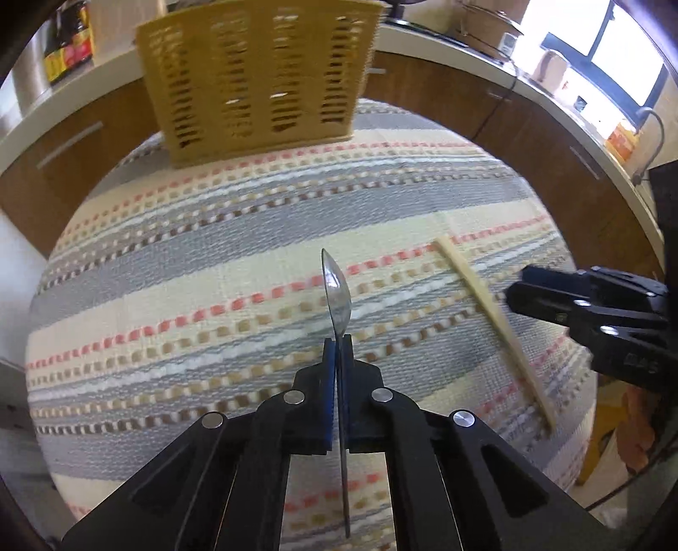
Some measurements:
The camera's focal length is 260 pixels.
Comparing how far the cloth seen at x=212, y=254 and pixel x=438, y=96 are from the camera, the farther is pixel x=438, y=96.
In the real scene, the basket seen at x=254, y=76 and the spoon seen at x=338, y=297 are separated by 16.9 centimeters, point to point.
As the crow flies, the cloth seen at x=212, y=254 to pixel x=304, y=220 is 6.9 centimeters.
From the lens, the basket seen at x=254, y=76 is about 14.0 centimeters away.
